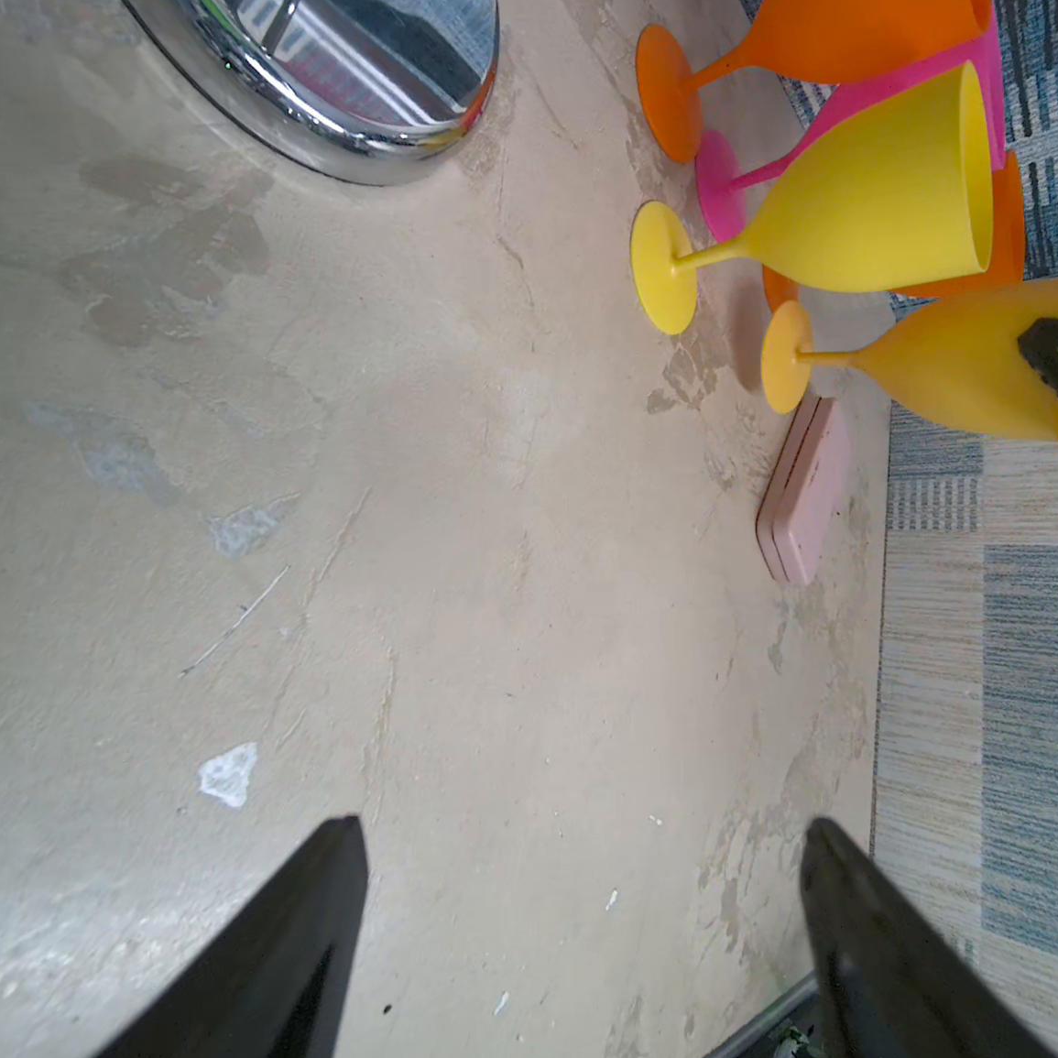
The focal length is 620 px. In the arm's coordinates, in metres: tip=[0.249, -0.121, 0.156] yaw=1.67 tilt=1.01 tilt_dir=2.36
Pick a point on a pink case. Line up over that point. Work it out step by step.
Pink case: pixel (800, 501)
Where the gripper would land: (215, 717)
Error right in the image ≈ 0.393 m
Error up in the image ≈ 0.090 m
Image right, in the arm's axes = (cos(yaw), sin(yaw)) = (cos(1.67), sin(1.67)) = (-0.099, 0.995)
Image up, in the arm's axes = (-sin(yaw), cos(yaw)) = (-0.995, -0.099)
Move = error right · image right + error up · image up = 0.393 · (-0.099, 0.995) + 0.090 · (-0.995, -0.099) = (-0.128, 0.382) m
Goal = tip + move = (0.249, -0.121) + (-0.128, 0.382) = (0.121, 0.261) m
Length of the move = √((-0.128)² + 0.382²) = 0.403 m
Lined up before moving (within 0.02 m)? 0.403 ≥ 0.02, so no
